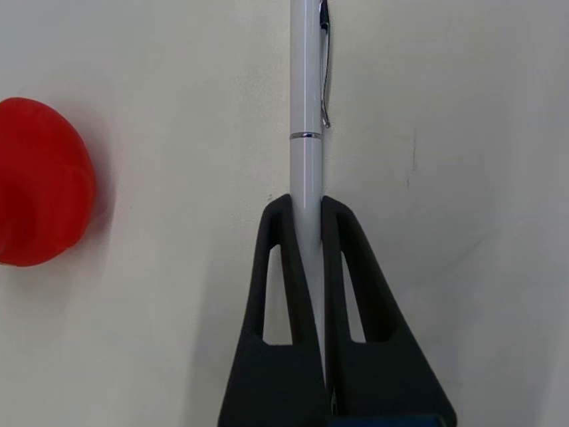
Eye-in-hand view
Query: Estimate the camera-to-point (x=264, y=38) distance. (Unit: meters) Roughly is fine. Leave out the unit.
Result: 0.14
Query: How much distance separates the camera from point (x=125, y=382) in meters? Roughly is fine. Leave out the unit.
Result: 0.15
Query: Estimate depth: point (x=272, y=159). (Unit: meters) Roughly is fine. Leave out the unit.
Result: 0.14
